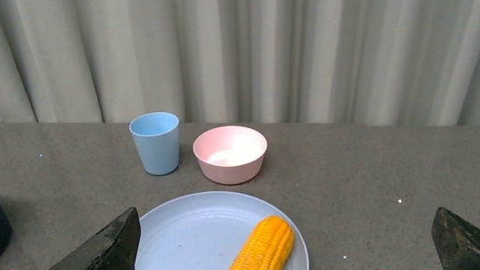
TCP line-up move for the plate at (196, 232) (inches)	left: 3, down: 11
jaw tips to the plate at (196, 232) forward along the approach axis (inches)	10
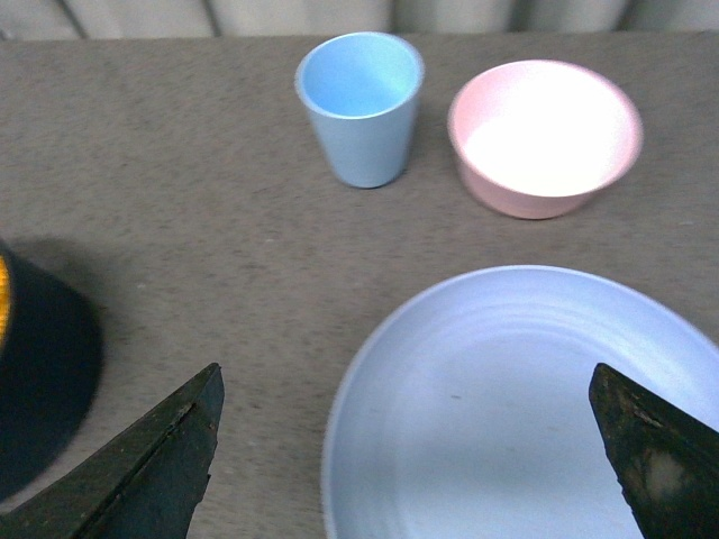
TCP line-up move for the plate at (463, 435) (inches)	right: 2, down: 5
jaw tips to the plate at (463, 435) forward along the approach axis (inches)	4
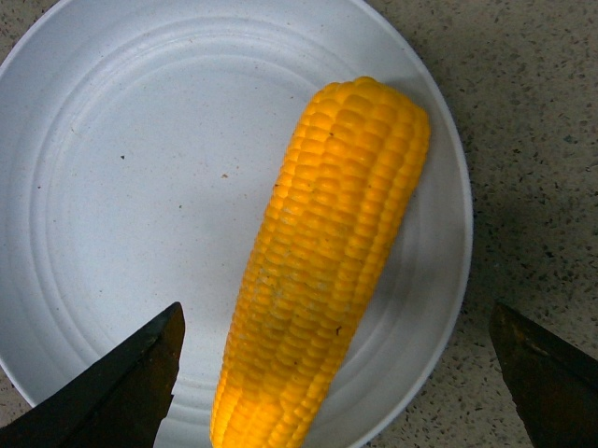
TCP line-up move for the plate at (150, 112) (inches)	left: 3, up: 1
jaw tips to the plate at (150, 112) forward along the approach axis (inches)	4
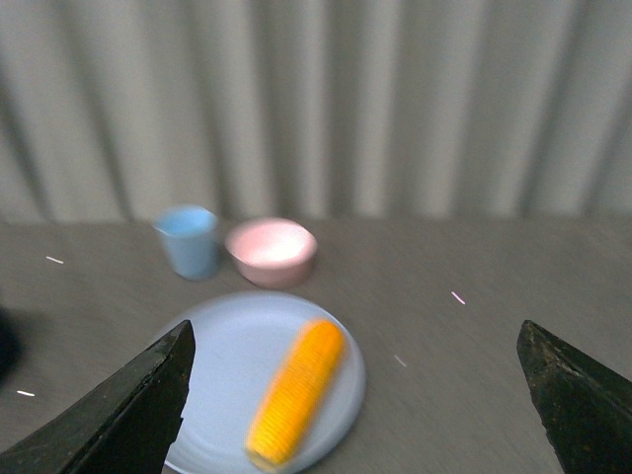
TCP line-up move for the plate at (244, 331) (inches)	left: 4, down: 10
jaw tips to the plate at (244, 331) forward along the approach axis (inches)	11
